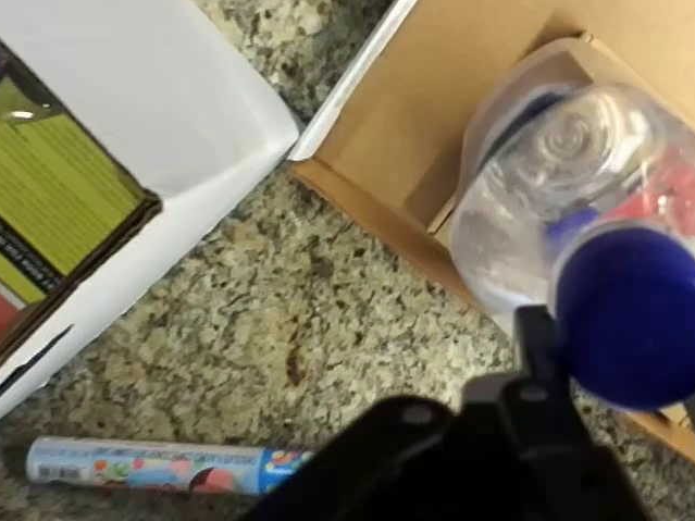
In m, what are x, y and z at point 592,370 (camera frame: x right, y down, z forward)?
(0.044, 0.020, 0.138)

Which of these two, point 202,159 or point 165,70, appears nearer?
point 202,159

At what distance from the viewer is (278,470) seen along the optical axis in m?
0.600

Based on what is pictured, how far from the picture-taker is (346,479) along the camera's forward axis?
105mm

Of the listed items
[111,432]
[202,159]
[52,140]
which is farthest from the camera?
[111,432]

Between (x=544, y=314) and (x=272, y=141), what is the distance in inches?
12.88

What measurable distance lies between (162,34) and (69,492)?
36.8 cm

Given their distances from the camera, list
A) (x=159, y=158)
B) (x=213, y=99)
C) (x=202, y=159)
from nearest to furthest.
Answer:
1. (x=159, y=158)
2. (x=202, y=159)
3. (x=213, y=99)

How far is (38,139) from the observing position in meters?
0.537

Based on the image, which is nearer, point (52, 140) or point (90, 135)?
point (90, 135)

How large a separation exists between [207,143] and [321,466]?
0.291 meters

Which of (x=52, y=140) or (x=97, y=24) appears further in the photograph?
(x=52, y=140)

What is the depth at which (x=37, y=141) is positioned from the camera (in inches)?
21.16

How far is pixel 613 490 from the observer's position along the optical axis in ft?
0.299

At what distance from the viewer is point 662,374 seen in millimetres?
135

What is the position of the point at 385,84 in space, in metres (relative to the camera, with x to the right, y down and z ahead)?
(0.026, -0.116, 0.532)

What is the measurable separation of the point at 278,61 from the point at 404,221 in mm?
133

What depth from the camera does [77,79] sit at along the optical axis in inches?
12.59

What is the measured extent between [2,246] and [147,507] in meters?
0.221

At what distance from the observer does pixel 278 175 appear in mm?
566

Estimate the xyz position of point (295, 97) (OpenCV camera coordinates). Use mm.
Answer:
(-33, -108, 548)

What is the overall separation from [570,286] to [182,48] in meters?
0.354

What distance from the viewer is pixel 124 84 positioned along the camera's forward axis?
1.156 feet
